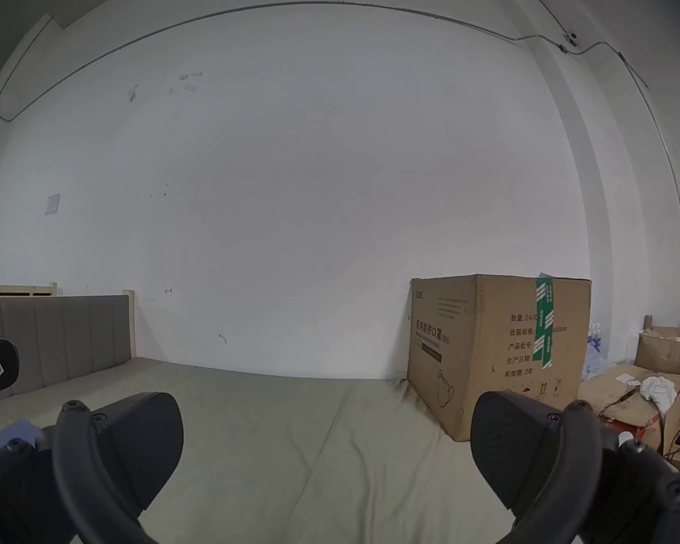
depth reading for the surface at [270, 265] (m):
1.23
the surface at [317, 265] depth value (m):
1.24
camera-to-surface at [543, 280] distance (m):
0.65
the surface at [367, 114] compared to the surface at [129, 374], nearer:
surface at [129, 374]
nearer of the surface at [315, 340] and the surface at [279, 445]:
surface at [279, 445]
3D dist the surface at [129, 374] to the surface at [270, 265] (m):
0.88
